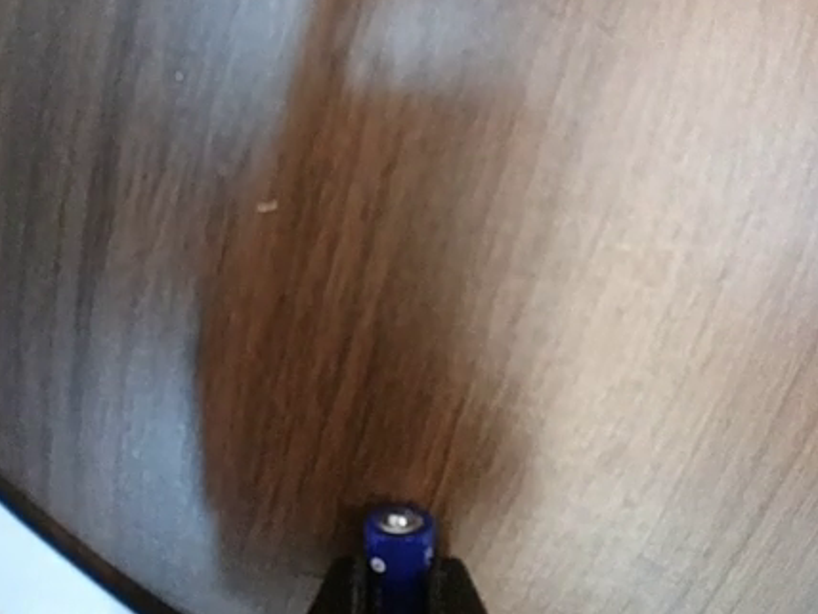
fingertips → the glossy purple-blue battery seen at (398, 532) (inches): 0.6
